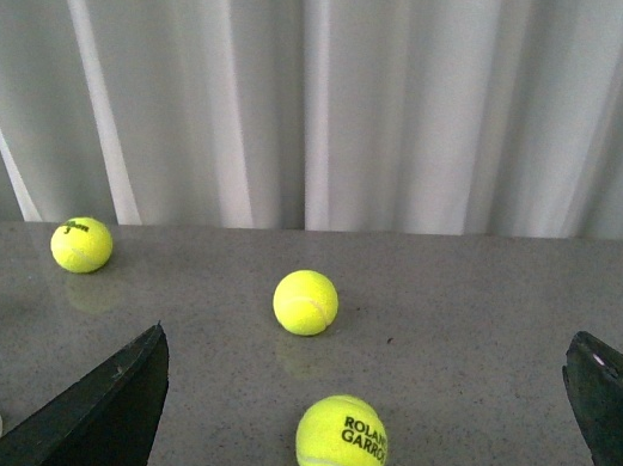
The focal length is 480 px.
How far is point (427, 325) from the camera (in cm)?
52.5
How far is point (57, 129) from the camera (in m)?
0.67
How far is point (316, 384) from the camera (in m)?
0.45
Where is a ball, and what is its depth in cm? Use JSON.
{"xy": [342, 442], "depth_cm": 32.5}
